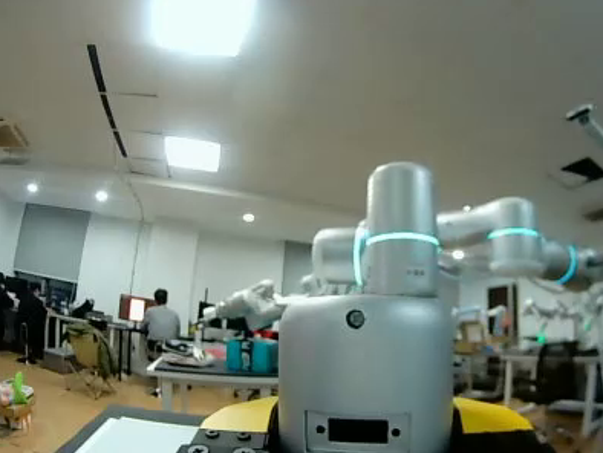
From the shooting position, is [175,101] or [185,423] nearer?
[185,423]

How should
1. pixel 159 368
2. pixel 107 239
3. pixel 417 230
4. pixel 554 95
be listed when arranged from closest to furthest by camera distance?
1. pixel 417 230
2. pixel 159 368
3. pixel 554 95
4. pixel 107 239

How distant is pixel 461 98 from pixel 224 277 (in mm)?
4014

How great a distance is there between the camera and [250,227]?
16.482 ft

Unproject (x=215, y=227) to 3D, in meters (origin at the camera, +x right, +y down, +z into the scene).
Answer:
(-1.379, -0.009, 5.038)

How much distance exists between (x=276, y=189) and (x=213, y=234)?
1597mm

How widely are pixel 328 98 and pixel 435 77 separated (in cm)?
81.2

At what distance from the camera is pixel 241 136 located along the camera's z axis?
2.961m

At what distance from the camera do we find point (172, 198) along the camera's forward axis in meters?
4.188

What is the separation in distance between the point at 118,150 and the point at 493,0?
11.897ft

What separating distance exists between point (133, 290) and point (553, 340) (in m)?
5.733

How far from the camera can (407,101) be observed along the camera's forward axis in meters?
2.227

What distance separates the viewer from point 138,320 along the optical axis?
160.67 inches

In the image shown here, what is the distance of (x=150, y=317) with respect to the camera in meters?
3.733

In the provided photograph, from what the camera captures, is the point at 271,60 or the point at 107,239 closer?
the point at 271,60

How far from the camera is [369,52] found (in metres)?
1.852

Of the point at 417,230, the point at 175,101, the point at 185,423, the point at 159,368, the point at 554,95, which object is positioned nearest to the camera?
the point at 417,230

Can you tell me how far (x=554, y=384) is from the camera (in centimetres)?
180.7

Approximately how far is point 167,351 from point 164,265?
330.1 cm

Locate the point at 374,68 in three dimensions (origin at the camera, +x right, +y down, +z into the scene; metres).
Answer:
(0.435, -1.084, 1.974)

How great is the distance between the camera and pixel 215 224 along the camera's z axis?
500.5 cm

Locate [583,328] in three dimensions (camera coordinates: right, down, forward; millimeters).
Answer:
(2651, 929, 2104)

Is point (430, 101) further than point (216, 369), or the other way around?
point (430, 101)
